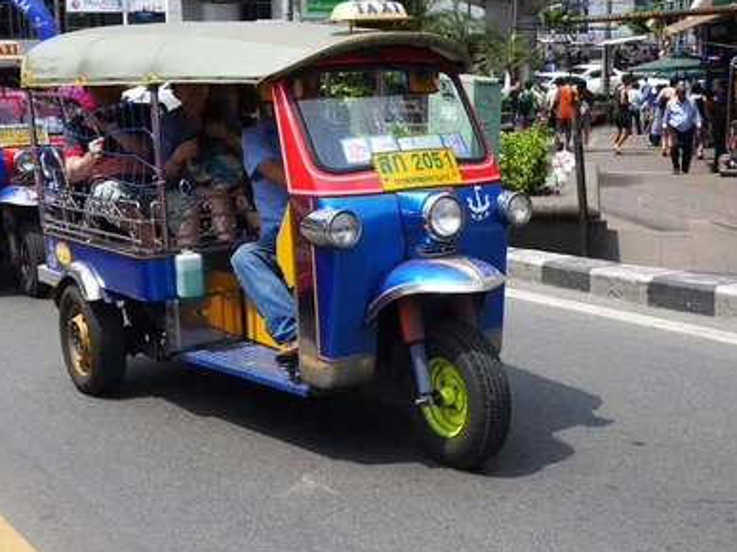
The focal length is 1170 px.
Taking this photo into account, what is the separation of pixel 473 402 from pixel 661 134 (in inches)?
821

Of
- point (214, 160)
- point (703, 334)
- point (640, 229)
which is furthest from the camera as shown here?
point (640, 229)

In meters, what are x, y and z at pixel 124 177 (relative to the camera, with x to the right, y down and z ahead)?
(-1.38, -0.56, 6.72)

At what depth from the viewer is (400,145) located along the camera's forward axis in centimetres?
541

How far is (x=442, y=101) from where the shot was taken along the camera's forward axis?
5738mm

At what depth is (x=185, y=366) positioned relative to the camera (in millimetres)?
7369

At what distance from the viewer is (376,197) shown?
205 inches

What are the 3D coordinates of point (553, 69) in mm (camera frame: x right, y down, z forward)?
(7894, -8838, 49506)

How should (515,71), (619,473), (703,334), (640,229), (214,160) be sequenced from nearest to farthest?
(619,473) < (214,160) < (703,334) < (640,229) < (515,71)

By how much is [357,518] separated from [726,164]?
15.4 meters

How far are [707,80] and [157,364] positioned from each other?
20642 millimetres

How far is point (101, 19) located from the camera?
53939 millimetres

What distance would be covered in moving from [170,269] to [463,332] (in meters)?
1.78

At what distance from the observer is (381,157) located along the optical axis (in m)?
5.32

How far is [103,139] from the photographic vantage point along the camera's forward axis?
681 centimetres

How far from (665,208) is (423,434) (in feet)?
32.5

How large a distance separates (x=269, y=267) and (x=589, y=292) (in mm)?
4359

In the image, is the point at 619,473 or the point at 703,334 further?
the point at 703,334

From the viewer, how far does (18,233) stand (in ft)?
33.0

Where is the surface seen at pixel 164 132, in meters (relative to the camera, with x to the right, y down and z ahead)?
(-1.09, -0.77, 6.30)

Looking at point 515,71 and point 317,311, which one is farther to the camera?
point 515,71

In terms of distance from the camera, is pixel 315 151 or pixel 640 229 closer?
pixel 315 151

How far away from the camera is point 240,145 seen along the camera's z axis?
21.0 feet
